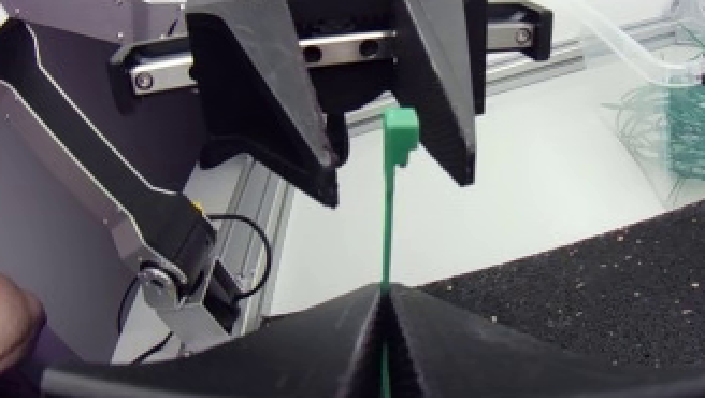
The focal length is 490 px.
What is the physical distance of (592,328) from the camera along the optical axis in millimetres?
348

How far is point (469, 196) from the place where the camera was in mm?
551

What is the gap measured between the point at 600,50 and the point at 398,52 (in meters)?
0.403

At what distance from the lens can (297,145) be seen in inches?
4.48

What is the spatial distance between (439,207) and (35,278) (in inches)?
51.46

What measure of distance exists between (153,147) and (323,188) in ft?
6.558

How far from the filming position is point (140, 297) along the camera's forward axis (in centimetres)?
63.2

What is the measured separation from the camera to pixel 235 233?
0.603 meters

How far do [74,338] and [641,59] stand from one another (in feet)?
5.325

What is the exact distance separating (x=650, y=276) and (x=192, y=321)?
41.6cm

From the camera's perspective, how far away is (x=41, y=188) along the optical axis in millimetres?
1365

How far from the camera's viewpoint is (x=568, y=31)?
67.6 cm

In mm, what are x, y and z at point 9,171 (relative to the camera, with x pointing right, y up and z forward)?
(-1067, 65, 1244)

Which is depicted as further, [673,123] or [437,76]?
[673,123]

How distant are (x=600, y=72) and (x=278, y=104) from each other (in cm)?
51.0

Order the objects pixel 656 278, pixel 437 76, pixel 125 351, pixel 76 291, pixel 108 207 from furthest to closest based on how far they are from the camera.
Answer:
pixel 76 291, pixel 125 351, pixel 108 207, pixel 656 278, pixel 437 76

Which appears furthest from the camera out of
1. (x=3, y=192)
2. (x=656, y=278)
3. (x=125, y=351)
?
(x=3, y=192)

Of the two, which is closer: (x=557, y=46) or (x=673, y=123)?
(x=673, y=123)

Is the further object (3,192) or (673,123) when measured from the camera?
(3,192)

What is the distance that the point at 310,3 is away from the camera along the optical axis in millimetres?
158

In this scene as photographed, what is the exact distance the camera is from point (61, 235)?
1412 millimetres

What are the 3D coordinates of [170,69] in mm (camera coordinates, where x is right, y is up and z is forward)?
(-63, 43, 156)

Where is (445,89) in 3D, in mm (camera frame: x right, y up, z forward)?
(23, 27, 116)
